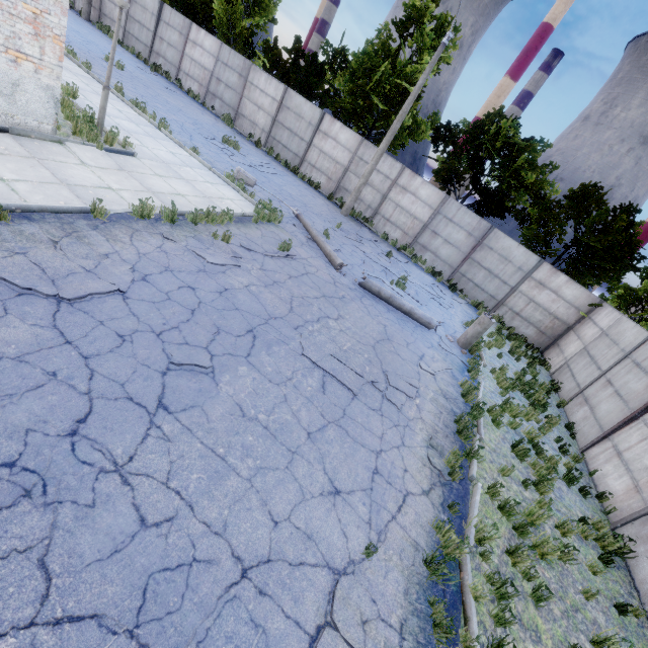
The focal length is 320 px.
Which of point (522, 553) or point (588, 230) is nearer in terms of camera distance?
point (522, 553)

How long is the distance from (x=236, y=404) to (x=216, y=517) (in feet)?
5.12

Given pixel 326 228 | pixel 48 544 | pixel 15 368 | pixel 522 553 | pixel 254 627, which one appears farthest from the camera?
pixel 326 228

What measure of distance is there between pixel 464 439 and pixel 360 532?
384 centimetres

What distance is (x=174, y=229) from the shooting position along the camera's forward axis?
7652 mm

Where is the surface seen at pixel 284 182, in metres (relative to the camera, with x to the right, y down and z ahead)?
(-2.09, -7.38, 16.94)

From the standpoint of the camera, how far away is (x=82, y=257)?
5.41 m

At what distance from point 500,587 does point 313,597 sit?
2.96 metres

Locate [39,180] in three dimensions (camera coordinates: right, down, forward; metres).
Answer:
(-5.62, -2.83, 6.41)

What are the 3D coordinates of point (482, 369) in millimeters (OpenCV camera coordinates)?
(5445, 1548, 11133)

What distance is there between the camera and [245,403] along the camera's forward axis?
16.0ft

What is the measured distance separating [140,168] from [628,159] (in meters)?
86.8

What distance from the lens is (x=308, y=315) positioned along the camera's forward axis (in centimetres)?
781

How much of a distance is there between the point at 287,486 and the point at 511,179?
2370 centimetres

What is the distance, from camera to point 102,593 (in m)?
2.66

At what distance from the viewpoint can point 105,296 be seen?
5.05 metres

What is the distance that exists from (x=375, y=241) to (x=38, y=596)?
16.9 m

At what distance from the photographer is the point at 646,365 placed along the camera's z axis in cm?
1007

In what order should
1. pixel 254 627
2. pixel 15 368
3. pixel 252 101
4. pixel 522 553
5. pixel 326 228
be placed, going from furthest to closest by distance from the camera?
pixel 252 101, pixel 326 228, pixel 522 553, pixel 15 368, pixel 254 627

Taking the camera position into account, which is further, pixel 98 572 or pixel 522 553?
pixel 522 553

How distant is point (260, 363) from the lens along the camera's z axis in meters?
5.68

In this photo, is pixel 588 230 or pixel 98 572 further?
pixel 588 230

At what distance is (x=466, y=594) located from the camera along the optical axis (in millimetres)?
4242
